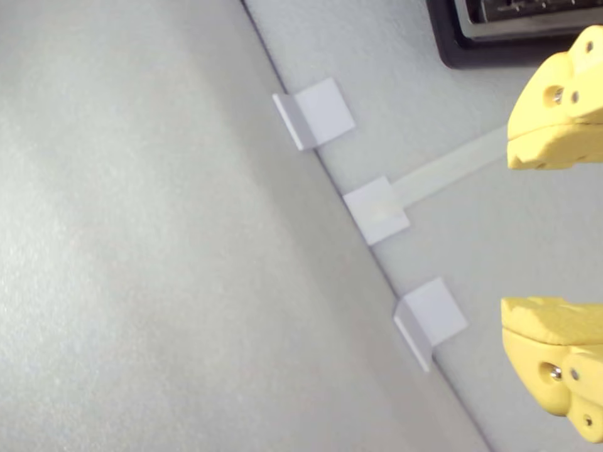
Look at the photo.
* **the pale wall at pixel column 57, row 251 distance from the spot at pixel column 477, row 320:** 0.503 meters
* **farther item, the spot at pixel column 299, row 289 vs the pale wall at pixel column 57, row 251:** The spot at pixel column 299, row 289
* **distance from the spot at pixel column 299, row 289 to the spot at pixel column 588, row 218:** 0.459 meters
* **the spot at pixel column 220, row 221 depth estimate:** 0.406 meters
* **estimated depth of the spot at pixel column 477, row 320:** 0.610 meters
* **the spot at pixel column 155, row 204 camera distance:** 0.369 meters
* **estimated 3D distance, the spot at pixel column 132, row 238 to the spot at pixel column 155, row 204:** 0.039 meters
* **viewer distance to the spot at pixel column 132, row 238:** 0.342 meters
